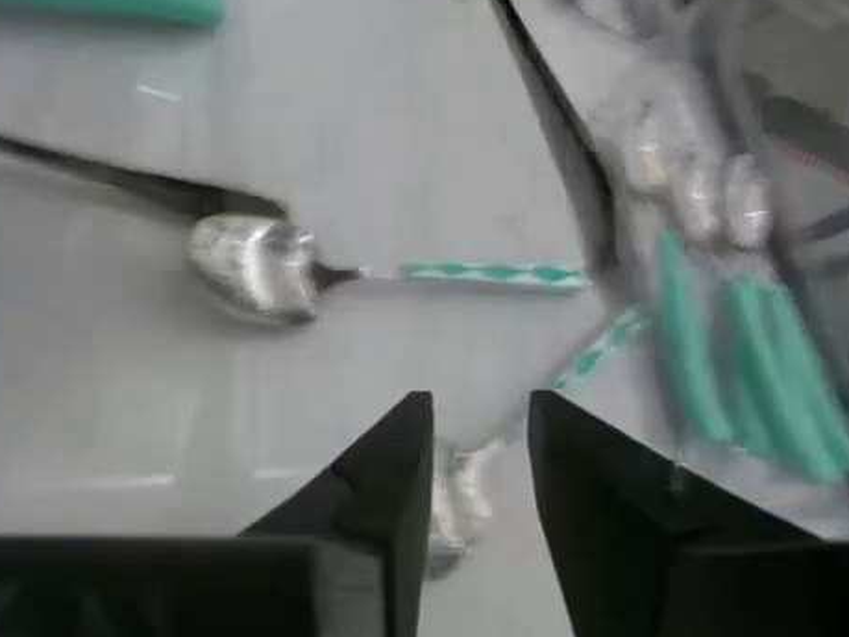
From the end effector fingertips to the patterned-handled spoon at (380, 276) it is 115 millimetres.
